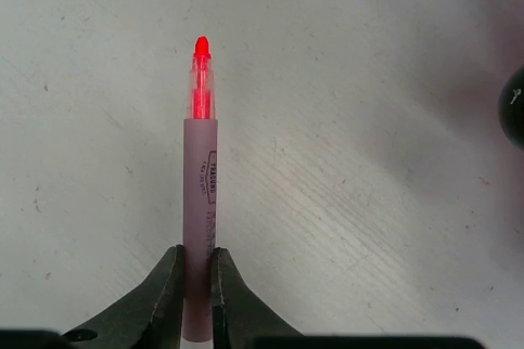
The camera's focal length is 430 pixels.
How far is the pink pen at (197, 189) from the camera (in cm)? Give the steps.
Real size ≈ 1.0 cm
Opposite edges: (183, 189), (216, 189)
Size in pixels = 216 − 183 = 33 px
Depth = focal length × real size / size in pixels = 430 × 1.0 / 33 = 13.0 cm
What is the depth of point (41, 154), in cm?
20.1
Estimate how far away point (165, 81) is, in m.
0.197
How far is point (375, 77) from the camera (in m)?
0.190
